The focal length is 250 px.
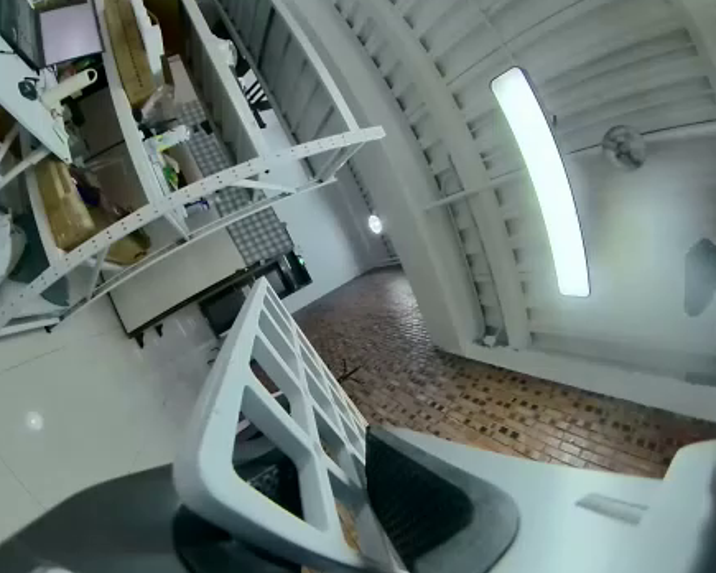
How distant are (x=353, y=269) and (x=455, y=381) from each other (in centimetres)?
481.2

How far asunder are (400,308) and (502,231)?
205.3 centimetres

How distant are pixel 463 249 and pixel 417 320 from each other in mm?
1220

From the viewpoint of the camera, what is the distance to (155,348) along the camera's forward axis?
2.15m

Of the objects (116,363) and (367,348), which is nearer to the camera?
(116,363)

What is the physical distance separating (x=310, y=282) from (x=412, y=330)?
12.643 feet

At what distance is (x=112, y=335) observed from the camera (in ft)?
4.97

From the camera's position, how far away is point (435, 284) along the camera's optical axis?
81.28 inches

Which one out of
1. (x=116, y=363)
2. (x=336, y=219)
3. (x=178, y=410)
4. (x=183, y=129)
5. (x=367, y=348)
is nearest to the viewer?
(x=183, y=129)

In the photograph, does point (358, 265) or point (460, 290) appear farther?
point (358, 265)

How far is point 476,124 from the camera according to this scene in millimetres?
1499

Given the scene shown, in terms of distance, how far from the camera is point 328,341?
357.3 centimetres

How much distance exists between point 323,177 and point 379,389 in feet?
5.76

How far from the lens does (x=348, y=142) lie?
3.232 ft

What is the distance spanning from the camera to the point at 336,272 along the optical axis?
6247 mm

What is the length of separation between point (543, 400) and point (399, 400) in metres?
1.04

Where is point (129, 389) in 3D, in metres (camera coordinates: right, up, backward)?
(-1.780, -0.771, -1.388)

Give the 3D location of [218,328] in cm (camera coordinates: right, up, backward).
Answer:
(-222.5, -64.2, -356.7)

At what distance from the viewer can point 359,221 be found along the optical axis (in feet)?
19.91

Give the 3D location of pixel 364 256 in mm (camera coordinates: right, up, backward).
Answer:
(172, 790, -6433)

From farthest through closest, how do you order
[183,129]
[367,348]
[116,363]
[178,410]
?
[367,348] → [178,410] → [116,363] → [183,129]

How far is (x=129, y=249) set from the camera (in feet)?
3.13

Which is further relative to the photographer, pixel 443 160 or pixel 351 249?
pixel 351 249
